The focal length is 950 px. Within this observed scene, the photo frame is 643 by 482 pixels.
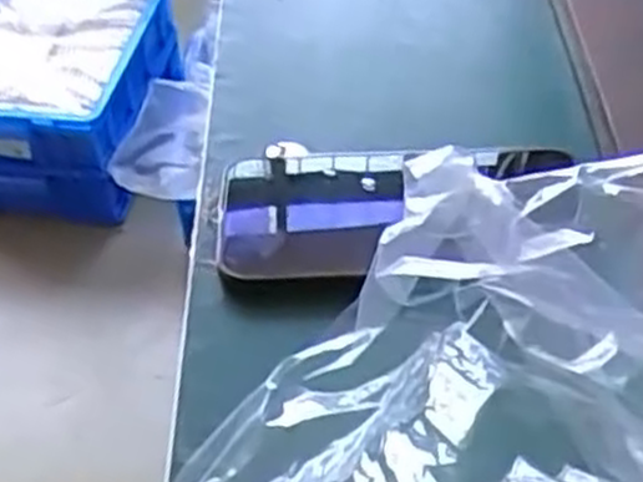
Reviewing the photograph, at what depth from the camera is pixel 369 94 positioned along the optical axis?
493 mm

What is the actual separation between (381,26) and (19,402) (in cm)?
99.6

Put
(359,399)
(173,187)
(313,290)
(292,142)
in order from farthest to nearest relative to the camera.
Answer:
(173,187) → (292,142) → (313,290) → (359,399)

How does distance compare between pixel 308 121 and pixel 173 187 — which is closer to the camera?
pixel 308 121

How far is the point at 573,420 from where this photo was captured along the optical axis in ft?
0.876

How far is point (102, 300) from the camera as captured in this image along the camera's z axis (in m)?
1.430

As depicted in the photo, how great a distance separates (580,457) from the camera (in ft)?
0.861

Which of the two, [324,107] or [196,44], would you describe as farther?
[196,44]

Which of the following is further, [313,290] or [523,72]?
[523,72]

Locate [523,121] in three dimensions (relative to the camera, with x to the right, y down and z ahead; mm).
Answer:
(100, -59, 458)

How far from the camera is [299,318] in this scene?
14.91 inches

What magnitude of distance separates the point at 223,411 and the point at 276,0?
0.290 meters

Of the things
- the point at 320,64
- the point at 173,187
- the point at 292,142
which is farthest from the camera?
the point at 173,187

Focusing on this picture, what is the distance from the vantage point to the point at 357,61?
0.510 m

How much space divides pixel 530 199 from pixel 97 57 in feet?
4.456

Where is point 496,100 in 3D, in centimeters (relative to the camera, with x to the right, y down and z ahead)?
(8.8, -7.1, 47.0)

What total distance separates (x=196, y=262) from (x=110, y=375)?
983mm

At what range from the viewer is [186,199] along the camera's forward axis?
1.407m

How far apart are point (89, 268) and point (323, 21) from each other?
999 millimetres

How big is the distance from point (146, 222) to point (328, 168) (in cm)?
105.5

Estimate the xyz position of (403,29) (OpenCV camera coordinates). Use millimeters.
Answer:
(46, -119, 531)

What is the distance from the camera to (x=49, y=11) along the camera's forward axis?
1.630m

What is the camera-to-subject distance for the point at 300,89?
0.501 metres
